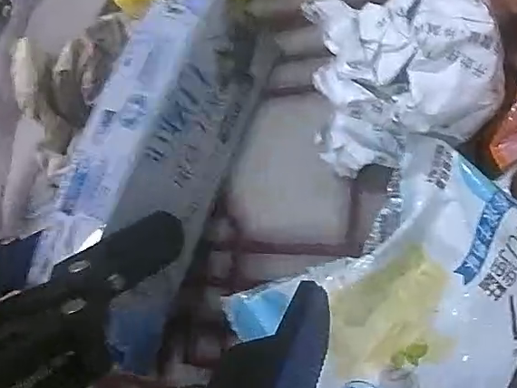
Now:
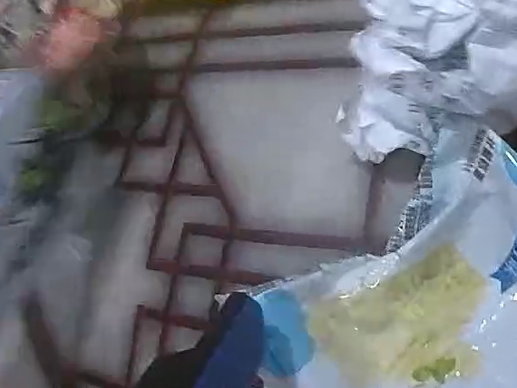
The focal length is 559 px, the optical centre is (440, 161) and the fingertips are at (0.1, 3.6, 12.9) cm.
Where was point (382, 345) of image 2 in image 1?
[364, 335]
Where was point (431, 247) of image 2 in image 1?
[401, 248]
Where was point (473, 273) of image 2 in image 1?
[439, 269]
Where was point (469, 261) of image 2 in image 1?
[434, 259]
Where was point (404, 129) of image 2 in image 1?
[370, 147]
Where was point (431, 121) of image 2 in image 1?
[395, 139]
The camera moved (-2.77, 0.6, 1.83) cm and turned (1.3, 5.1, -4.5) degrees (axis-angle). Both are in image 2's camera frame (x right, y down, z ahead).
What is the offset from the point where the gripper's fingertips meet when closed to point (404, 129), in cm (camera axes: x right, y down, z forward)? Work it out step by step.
Match in image 1: (370, 147)
Lens distortion: small
With the camera's turn undone = (370, 147) rotated by (-1.3, -5.1, 4.5) degrees = (320, 152)
Parallax in x = 320 - 404 = -84 px
Pixels from centre = 320 - 440 = -120 px
Depth = (focal length × move right - pixels from centre × move ahead) / parallax = (559 × (-2.77) - (-120) × 1.83) / (-84) = (-1548.43 - (-219.6)) / (-84) = -1328.83 / (-84) = 15.8 cm
Right of the camera = (x - centre x) × depth / focal length = (404 - 440) × 15.8 / 559 = -1.0 cm
Down from the camera = (y - centre y) × depth / focal length = (129 - 161) × 15.8 / 559 = -0.9 cm
Offset = (right, down, depth) - fingertips = (-1.0, -0.9, 15.8) - (0.1, 3.6, 12.9) = (-1.1, -4.5, 2.9) cm
If I closed now, would that point be between the fingertips? no
